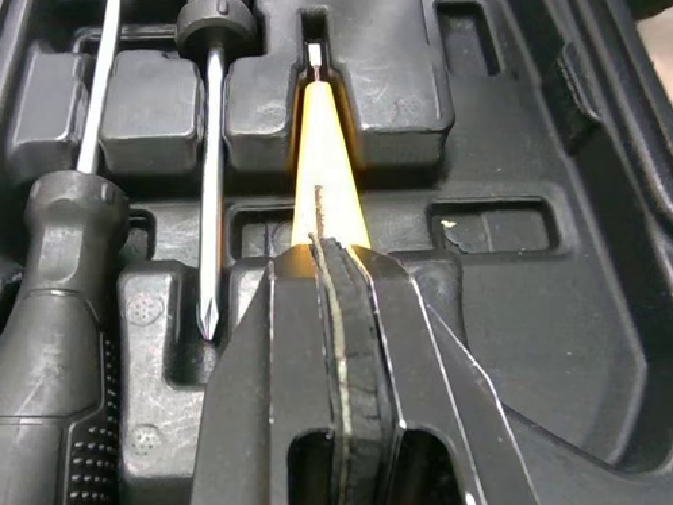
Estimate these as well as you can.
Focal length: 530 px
Question: The tool case seen at (572, 399) and the point at (43, 481): distance? Round it.
Answer: About 0.09 m

Question: farther from camera: the point at (43, 481) or the tool case seen at (572, 399)?
Answer: The tool case seen at (572, 399)

Question: Give me the depth of the point at (141, 173). Round it.
Answer: About 0.12 m

Question: i need the depth for the point at (465, 135)
Round it.
Answer: About 0.13 m

Question: Do you think the point at (253, 409) or the point at (214, 20) is closer to the camera?
Answer: The point at (253, 409)

Question: What's the z-distance of the point at (7, 444) from the camera? Round it.
Answer: About 0.07 m

Question: Straight-line distance, the point at (141, 173) to the point at (214, 20)? Round it.
Answer: About 0.04 m

Question: Estimate the camera's range to the point at (8, 355). Round it.
Answer: About 0.08 m

